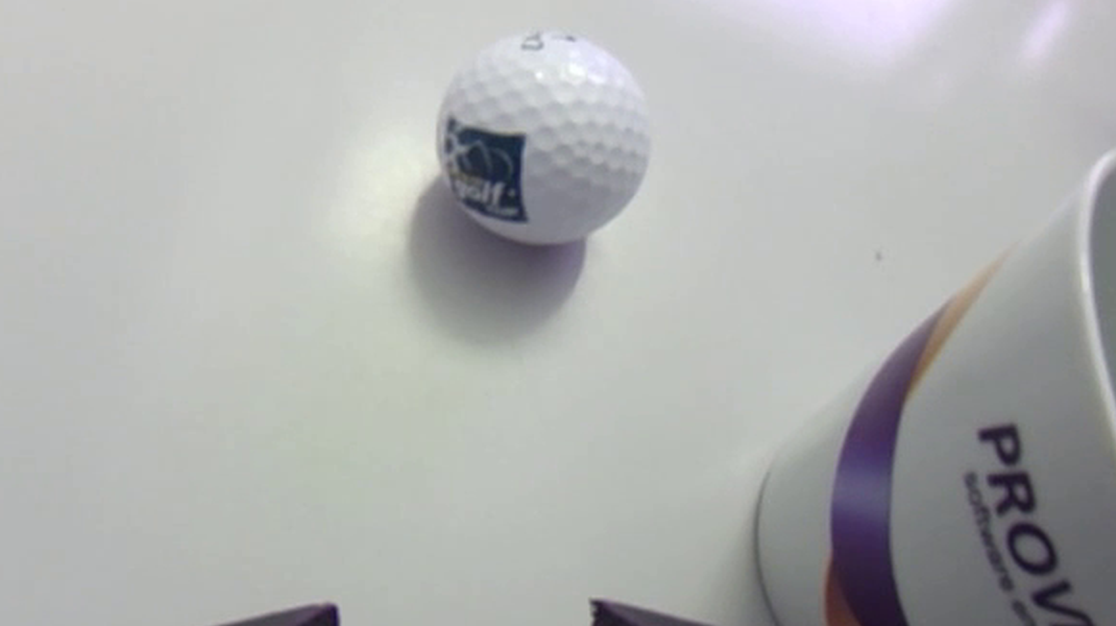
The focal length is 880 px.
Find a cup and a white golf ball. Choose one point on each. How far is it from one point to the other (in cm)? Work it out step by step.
Cup: pixel (1055, 530), depth ≈ 8.8 cm
White golf ball: pixel (542, 123), depth ≈ 14.9 cm
Offset across the image ≈ 8.7 cm
Depth offset = 14.9 − 8.8 = 6.1 cm
Straight-line distance = √(offset across the image² + depth offset²) = √(8.7² + 6.1²) = 10.6 cm
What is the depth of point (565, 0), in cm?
21.8
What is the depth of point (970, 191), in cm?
22.7
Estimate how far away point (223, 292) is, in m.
0.17
